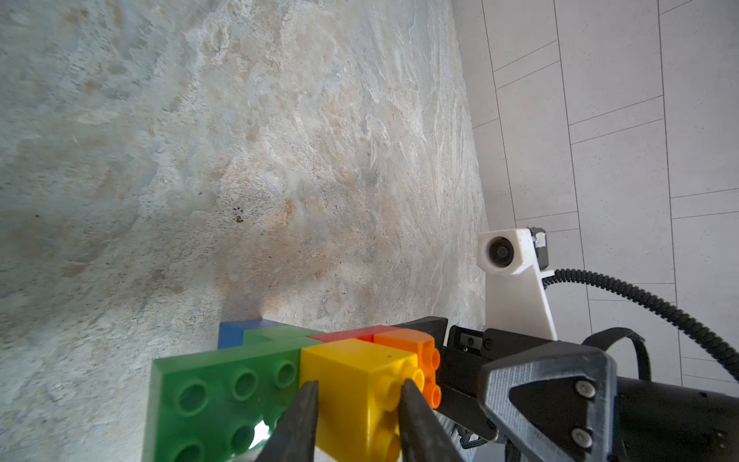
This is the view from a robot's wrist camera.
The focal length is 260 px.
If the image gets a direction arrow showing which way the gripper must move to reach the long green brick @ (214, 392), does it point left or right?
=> left
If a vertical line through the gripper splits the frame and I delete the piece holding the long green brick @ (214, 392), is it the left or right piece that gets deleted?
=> left
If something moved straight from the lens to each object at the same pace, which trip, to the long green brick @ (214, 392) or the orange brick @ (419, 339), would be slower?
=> the orange brick
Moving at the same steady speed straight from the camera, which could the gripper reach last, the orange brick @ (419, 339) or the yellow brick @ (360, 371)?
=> the orange brick
